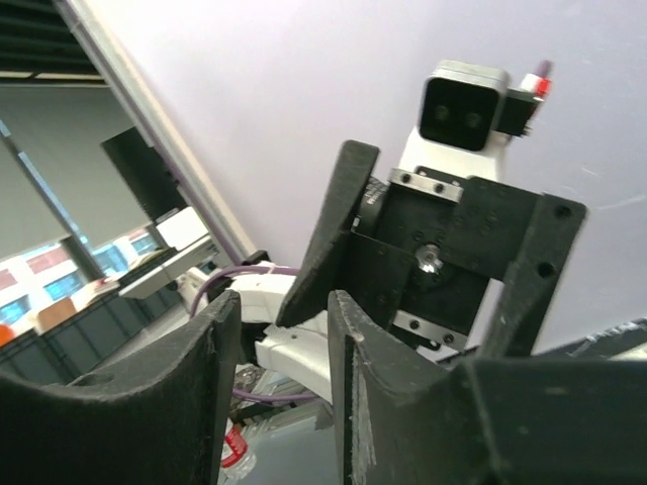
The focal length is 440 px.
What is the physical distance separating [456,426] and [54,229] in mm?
3381

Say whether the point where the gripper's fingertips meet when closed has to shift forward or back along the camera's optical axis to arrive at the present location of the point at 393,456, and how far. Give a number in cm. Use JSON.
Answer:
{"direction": "back", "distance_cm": 9.1}

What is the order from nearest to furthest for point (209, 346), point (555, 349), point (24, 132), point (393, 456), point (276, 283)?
point (393, 456), point (209, 346), point (276, 283), point (555, 349), point (24, 132)

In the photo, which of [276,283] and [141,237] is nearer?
[276,283]

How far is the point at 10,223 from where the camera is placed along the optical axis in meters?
2.68

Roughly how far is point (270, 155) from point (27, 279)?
100.38 inches

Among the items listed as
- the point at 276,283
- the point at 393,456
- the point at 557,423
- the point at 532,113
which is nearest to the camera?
the point at 557,423

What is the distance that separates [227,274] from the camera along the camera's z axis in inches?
21.06

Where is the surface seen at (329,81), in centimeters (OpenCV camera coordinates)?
(0.8, -25.1, 68.5)

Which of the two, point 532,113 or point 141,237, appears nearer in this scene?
point 532,113

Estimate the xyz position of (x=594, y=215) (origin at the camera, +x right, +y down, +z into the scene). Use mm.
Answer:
(394, -39, 650)

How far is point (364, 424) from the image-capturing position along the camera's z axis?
71mm

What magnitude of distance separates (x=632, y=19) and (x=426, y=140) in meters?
0.49

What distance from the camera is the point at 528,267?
0.21 m

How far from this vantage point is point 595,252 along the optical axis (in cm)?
66.5

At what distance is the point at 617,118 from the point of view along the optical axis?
23.83 inches

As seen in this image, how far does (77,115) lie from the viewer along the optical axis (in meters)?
3.49

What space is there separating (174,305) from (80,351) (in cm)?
72.5

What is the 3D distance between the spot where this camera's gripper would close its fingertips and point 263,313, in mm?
359

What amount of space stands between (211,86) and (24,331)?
1864 mm

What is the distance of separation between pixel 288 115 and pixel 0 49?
3176 mm

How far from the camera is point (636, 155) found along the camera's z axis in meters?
0.61

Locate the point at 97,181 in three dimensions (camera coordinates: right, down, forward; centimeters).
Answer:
(-175.7, -47.5, 332.5)

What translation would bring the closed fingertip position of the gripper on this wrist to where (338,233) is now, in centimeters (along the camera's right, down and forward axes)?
(2.1, -2.4, 7.7)

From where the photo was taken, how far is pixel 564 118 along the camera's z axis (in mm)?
621

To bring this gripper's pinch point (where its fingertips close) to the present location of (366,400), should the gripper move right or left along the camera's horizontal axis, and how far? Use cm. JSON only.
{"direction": "right", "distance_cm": 2.1}
